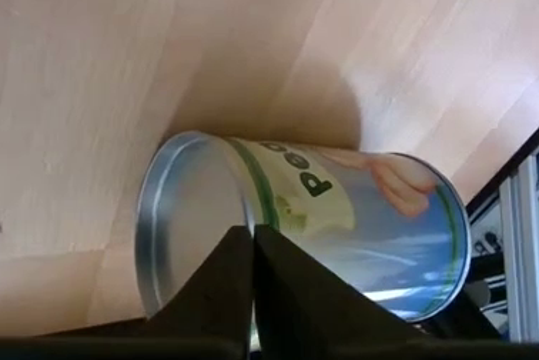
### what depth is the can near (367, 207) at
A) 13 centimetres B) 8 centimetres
A) 13 centimetres

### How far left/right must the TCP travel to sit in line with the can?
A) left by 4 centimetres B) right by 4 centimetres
B) right by 4 centimetres

